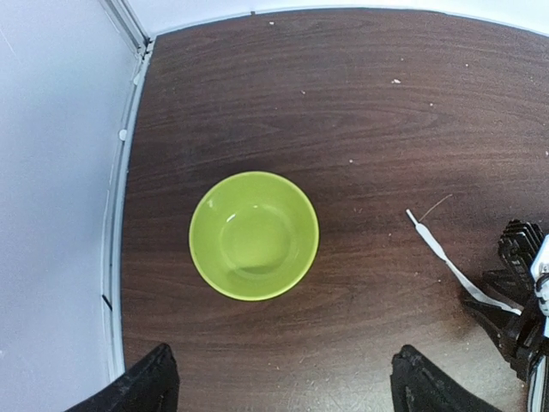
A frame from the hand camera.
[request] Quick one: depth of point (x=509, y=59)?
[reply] 338 mm
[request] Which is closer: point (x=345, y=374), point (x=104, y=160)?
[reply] point (x=345, y=374)
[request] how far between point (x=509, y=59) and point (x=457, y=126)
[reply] 226 mm
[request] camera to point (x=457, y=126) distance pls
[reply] 312 mm
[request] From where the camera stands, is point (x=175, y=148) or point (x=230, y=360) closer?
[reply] point (x=230, y=360)
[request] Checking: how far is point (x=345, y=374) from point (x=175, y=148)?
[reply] 322 mm
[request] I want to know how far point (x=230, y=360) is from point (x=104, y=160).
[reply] 312 mm
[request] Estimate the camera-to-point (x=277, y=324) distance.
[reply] 273 mm
